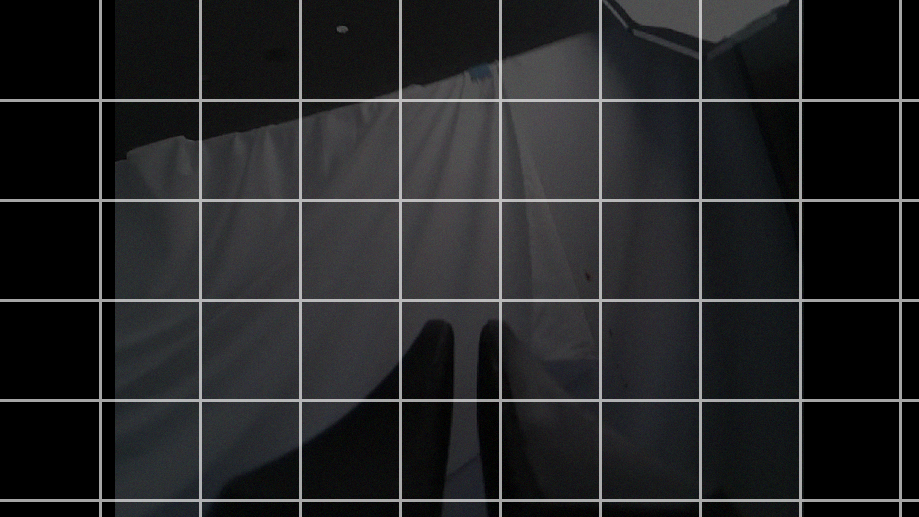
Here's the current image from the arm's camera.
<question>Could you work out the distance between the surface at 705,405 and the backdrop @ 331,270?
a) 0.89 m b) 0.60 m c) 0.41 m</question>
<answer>a) 0.89 m</answer>
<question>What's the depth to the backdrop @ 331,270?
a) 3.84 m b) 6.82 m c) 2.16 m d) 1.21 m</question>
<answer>d) 1.21 m</answer>
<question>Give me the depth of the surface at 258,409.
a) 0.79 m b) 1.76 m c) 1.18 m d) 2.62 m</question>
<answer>c) 1.18 m</answer>
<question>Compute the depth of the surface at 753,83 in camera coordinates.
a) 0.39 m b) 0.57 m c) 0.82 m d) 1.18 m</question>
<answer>d) 1.18 m</answer>
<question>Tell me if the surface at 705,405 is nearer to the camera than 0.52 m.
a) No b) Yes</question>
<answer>a) No</answer>
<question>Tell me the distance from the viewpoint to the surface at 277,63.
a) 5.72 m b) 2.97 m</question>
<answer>b) 2.97 m</answer>
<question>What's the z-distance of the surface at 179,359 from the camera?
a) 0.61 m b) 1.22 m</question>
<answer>b) 1.22 m</answer>
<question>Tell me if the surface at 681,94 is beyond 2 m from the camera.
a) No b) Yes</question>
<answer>a) No</answer>
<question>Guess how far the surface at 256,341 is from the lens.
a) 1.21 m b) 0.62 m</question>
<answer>a) 1.21 m</answer>
